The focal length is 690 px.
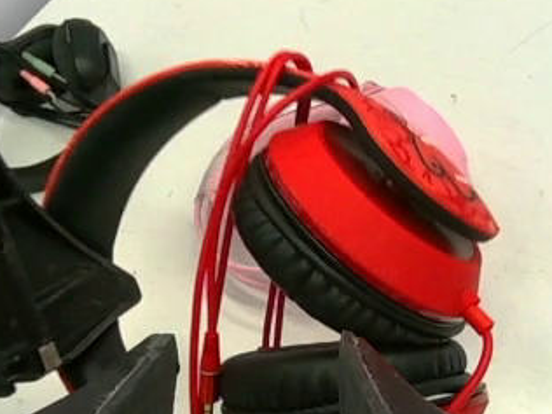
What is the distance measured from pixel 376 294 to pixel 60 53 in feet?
1.76

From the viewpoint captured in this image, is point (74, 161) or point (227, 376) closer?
point (227, 376)

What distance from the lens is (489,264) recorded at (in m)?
0.50

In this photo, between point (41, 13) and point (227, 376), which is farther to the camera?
point (41, 13)

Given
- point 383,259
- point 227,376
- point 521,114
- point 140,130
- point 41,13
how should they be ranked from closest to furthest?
point 383,259 < point 227,376 < point 140,130 < point 521,114 < point 41,13

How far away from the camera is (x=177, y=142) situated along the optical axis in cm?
64.6

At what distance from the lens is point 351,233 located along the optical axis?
19.5cm

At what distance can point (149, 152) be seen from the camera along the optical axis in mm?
285

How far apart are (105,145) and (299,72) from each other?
0.09m

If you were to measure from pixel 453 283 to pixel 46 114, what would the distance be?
57.6 cm

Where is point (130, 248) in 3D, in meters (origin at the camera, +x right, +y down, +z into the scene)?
(-0.123, 0.036, 0.579)

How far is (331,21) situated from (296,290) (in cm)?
54.9

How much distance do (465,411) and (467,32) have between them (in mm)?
519

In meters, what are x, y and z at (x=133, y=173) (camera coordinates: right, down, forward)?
(-0.059, -0.013, 0.289)

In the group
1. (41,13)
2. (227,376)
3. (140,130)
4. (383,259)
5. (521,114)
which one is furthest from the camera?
(41,13)

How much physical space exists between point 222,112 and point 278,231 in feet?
1.53

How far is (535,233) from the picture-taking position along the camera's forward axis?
50.5cm

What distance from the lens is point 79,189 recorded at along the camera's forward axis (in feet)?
0.93

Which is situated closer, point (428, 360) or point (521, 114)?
point (428, 360)

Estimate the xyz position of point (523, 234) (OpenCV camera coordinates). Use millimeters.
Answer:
(184, 21, 506)

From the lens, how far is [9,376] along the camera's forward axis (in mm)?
222

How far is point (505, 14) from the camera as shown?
0.66 m

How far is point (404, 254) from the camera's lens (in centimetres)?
19.5
